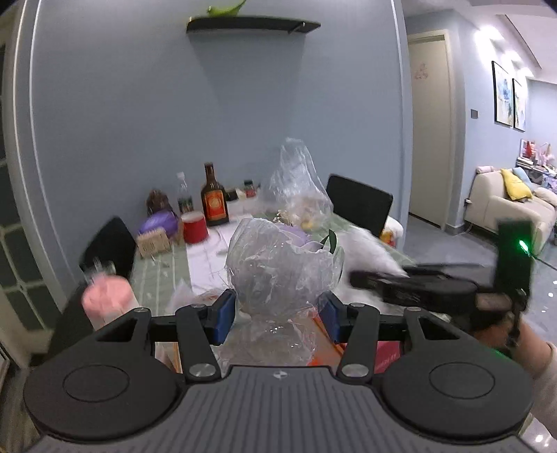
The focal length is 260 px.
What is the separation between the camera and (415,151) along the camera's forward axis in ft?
8.43

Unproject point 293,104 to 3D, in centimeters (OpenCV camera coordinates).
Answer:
(6.7, -61.0, 113.0)

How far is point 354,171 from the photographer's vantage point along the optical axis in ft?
4.64

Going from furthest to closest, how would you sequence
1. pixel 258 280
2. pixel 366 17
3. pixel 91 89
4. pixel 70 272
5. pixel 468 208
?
pixel 468 208
pixel 366 17
pixel 70 272
pixel 91 89
pixel 258 280

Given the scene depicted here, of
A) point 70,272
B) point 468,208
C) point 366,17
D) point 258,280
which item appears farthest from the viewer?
point 468,208

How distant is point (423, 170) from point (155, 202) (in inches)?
106.21

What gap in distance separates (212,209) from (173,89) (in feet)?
1.78

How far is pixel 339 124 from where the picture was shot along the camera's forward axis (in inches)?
49.90

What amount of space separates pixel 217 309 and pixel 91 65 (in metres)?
1.20

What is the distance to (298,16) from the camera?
95.1 cm

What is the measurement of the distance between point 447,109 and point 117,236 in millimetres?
2857

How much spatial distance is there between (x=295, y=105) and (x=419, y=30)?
2217 millimetres

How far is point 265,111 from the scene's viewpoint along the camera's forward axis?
109.2cm

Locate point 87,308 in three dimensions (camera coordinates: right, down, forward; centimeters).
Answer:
(-20.8, 8.2, 21.7)

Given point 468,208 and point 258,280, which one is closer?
point 258,280

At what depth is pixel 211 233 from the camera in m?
0.95

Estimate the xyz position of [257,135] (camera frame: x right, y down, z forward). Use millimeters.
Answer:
(-99, -440, 1120)

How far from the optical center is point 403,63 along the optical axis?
127.5cm

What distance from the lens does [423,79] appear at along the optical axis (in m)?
2.11

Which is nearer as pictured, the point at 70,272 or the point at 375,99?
the point at 70,272

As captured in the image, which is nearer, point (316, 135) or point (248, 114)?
point (248, 114)

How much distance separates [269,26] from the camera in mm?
899

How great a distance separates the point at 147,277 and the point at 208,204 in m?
0.38
